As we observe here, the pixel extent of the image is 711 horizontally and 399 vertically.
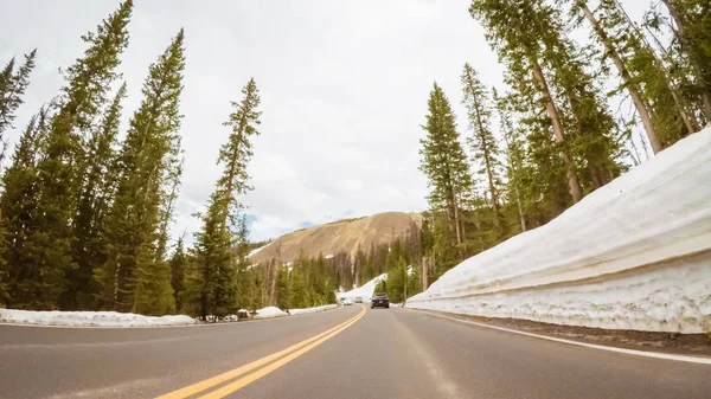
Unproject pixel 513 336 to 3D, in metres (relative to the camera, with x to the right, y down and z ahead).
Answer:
(2.88, 2.50, 6.34)

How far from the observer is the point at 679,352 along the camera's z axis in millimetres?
3654

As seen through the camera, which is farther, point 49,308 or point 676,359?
point 49,308

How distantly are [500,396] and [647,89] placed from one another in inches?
573

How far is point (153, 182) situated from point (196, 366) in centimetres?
2767

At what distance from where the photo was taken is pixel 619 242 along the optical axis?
532 centimetres

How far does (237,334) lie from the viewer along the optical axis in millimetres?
7984

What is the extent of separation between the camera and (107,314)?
35.2 feet

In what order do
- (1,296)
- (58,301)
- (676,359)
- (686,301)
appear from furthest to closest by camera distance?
(58,301) → (1,296) → (686,301) → (676,359)

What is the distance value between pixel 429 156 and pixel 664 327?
28.0 m

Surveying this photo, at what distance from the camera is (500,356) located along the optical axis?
4.25 m

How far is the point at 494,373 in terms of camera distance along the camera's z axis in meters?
3.28

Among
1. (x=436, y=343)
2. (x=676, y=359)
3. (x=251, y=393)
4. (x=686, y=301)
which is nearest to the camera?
(x=251, y=393)

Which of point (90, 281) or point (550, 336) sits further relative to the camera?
point (90, 281)

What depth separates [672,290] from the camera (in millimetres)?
4160

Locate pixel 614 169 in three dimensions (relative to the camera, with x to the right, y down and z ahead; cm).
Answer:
(1413, -162, 1903)

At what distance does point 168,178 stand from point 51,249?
1347 cm

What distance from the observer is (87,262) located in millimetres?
21344

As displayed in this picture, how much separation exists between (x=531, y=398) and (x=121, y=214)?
78.6 ft

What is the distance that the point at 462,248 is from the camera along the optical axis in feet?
91.2

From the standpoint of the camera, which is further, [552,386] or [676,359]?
[676,359]

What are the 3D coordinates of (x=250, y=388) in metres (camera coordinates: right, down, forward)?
(-0.82, 1.48, 2.72)

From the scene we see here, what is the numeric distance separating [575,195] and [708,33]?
25.0ft
